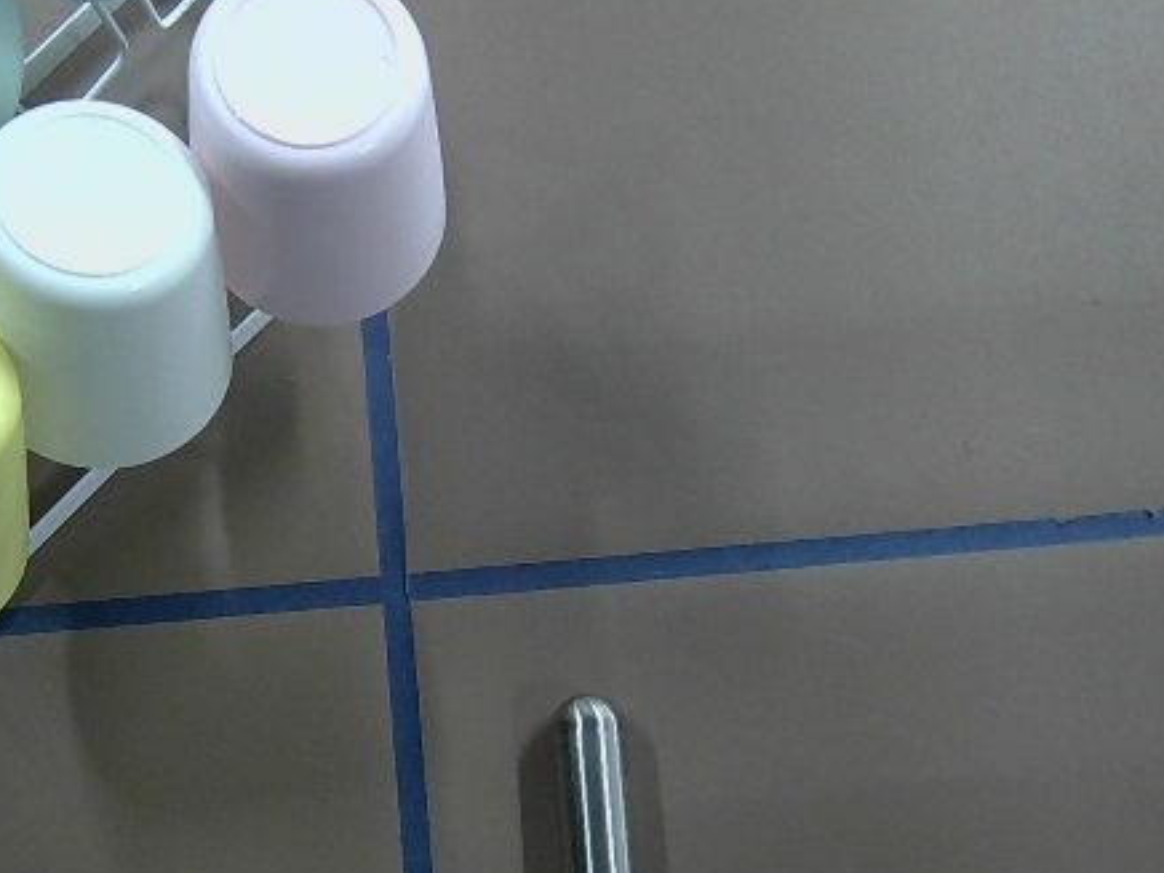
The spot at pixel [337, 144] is 14.7 cm above the tabletop.
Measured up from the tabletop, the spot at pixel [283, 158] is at 14.7 cm.
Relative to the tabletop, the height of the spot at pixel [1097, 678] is 0.0 cm.
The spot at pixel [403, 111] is 14.6 cm above the tabletop.
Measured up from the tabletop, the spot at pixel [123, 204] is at 14.9 cm.
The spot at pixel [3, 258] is 15.3 cm above the tabletop.
